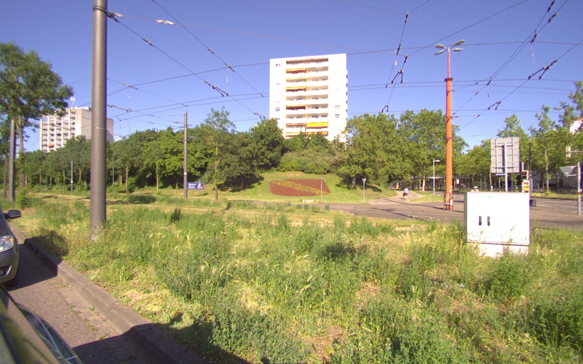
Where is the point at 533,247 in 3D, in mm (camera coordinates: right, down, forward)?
(5071, 1321, 6233)

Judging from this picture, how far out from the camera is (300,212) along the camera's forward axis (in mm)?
18105

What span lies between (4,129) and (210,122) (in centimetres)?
1595

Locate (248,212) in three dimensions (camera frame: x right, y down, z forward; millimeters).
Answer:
(-2253, 1803, 17885)

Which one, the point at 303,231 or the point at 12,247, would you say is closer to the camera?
the point at 12,247

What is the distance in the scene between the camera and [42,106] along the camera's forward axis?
15.2 m

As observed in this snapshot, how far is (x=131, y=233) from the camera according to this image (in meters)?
7.27

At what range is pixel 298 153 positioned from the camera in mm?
57542

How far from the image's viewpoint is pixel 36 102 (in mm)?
15451

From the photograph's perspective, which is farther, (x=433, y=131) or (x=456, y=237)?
(x=433, y=131)

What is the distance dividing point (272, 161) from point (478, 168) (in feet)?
191

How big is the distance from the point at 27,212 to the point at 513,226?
19.4 meters

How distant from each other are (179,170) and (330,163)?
25.9 metres

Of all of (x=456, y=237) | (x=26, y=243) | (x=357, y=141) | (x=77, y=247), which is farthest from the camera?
(x=357, y=141)

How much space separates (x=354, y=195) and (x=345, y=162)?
264 inches

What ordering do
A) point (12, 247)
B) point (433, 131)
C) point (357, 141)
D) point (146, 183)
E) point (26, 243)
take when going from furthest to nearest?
point (433, 131), point (146, 183), point (357, 141), point (26, 243), point (12, 247)

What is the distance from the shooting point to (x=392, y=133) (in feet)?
241

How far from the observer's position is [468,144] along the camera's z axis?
6991 cm

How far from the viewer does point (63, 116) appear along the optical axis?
15.9 m

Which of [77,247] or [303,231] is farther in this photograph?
[303,231]

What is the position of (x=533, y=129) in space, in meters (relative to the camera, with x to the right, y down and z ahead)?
(37.57, -7.56, 46.18)

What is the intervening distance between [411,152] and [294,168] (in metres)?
32.4

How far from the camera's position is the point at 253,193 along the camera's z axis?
151 feet
